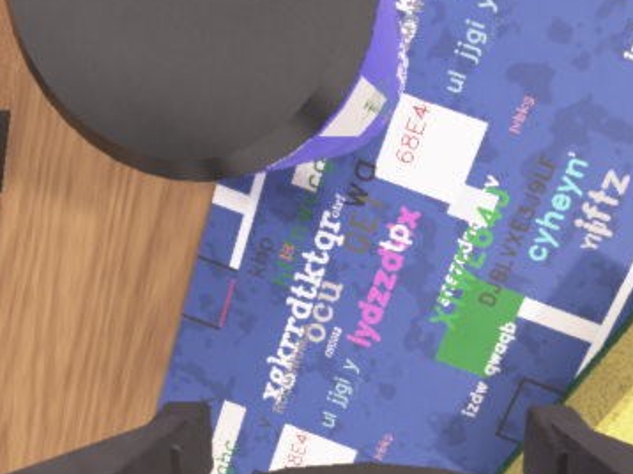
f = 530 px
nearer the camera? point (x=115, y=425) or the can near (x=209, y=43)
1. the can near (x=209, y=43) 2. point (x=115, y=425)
1
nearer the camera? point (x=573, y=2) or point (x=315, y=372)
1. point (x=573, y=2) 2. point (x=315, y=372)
1
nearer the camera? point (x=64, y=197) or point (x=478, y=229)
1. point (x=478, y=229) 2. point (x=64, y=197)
1
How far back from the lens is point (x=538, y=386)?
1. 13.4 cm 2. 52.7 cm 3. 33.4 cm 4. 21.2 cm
4
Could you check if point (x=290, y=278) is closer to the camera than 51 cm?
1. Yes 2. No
1
